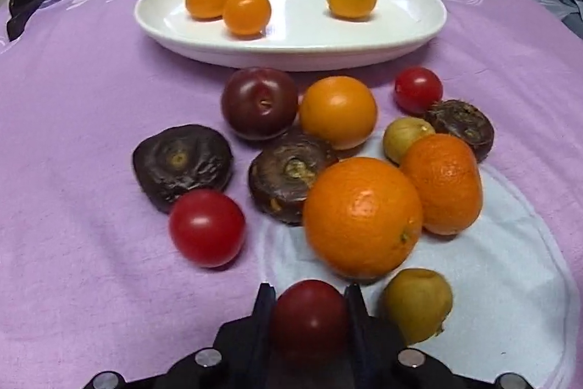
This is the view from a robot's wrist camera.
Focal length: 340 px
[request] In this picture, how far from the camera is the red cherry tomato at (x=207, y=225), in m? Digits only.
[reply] 0.120
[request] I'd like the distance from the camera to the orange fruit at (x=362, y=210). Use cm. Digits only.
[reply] 10.9
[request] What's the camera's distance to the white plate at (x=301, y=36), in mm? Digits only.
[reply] 228
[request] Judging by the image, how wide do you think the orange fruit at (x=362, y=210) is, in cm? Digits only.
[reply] 4.3
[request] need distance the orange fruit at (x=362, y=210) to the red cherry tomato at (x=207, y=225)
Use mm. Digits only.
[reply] 56
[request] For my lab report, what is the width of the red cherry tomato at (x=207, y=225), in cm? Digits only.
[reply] 3.1
